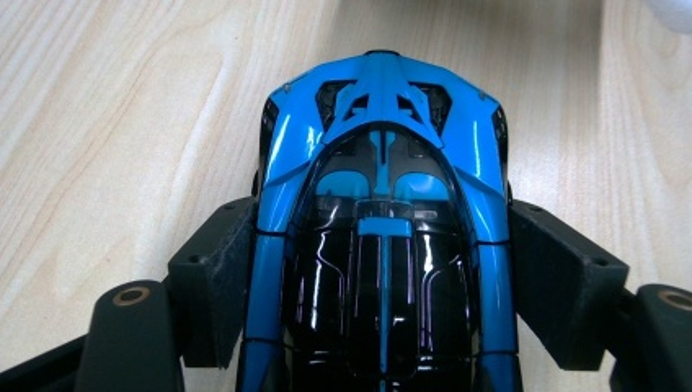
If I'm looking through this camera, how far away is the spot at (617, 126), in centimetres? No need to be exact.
Approximately 12 centimetres
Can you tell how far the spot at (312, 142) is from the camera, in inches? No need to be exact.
Approximately 3 inches
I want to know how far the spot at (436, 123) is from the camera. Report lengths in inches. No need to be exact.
Approximately 3 inches
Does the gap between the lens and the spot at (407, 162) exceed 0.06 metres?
Yep
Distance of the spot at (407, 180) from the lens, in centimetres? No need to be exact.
Approximately 8 centimetres
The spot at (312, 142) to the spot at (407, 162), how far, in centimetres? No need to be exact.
Approximately 2 centimetres
